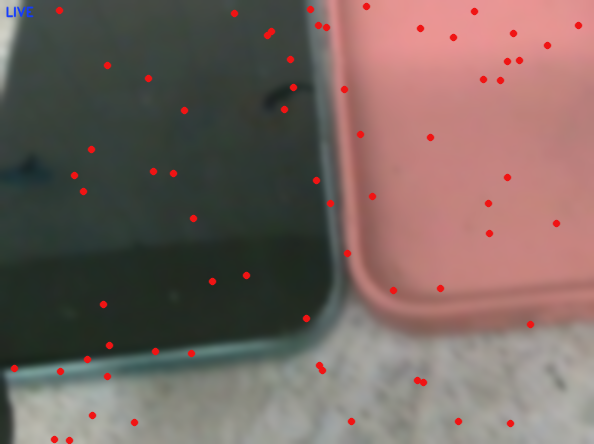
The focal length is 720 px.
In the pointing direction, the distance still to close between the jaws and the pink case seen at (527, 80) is 82 millimeters.
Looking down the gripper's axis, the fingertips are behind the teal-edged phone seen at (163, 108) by 68 millimeters.
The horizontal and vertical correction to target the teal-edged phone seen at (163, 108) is 41 millimeters to the left and 12 millimeters up.
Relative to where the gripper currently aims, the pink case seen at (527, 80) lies 39 millimeters to the right and 13 millimeters up.
